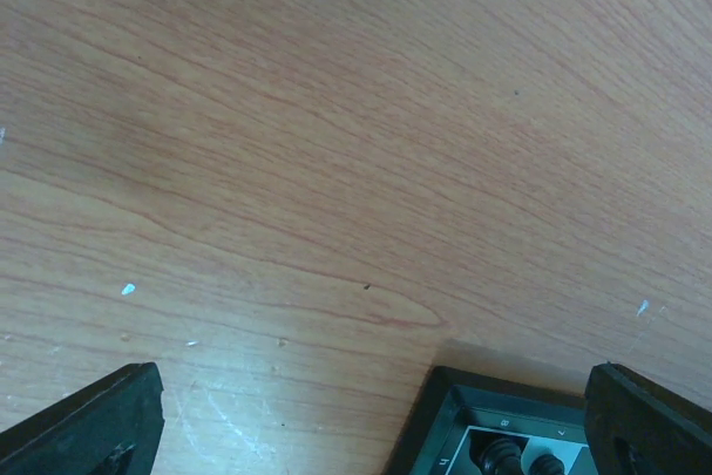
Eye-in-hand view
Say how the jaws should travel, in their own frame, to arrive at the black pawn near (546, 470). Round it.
right by 7 cm, then down by 10 cm, then forward by 6 cm
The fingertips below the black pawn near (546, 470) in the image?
no
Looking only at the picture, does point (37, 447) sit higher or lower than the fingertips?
lower
